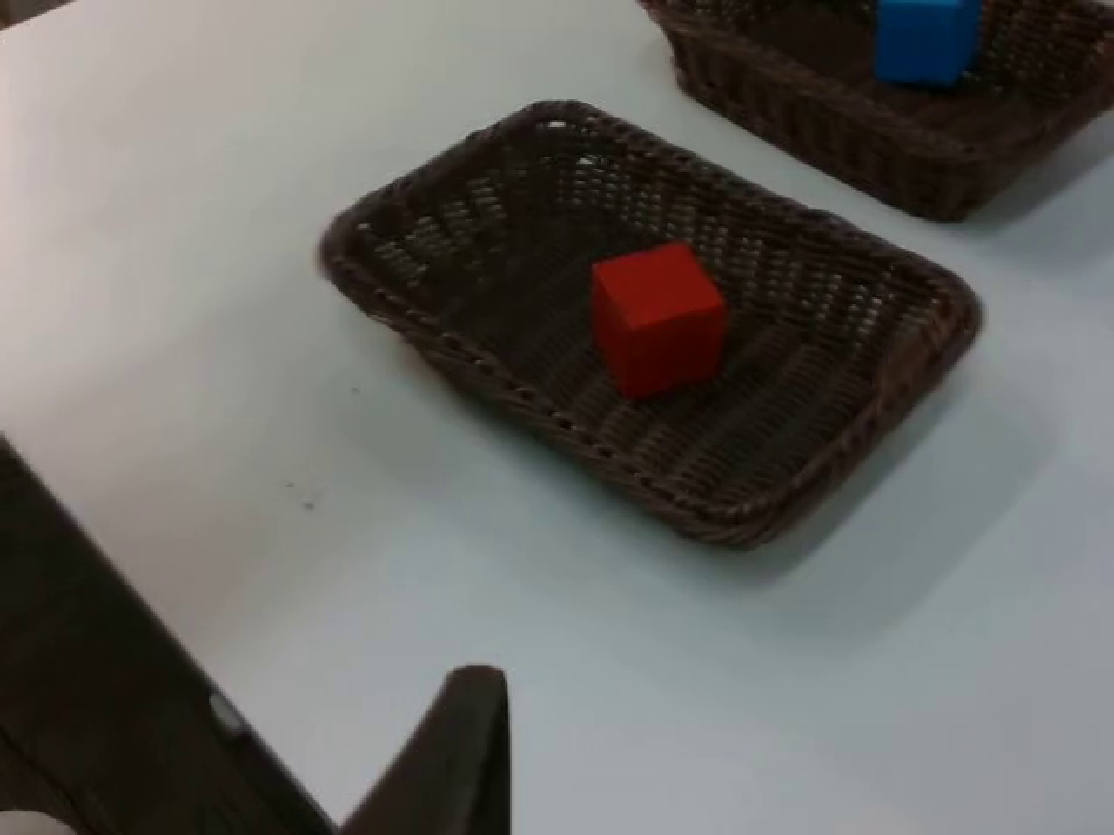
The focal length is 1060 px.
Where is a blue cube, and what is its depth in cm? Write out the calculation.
Position in the image: (925, 35)
Edge pixels: (876, 44), (977, 44)
Size in pixels = 977 - 876 = 101 px
True size ≈ 6.0 cm
Depth = focal length * true size / size in pixels = 1060 * 6.0 / 101 = 63.0 cm
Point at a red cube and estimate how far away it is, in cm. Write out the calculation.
Position in the image: (657, 317)
Edge pixels: (641, 250), (677, 386)
Size in pixels = sqrt((677 - 641)^2 + (386 - 250)^2) = 141 px
True size ≈ 6.9 cm
Depth = focal length * true size / size in pixels = 1060 * 6.9 / 141 = 51.9 cm
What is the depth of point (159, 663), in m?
1.287
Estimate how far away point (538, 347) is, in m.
0.553
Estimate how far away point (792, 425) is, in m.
0.506
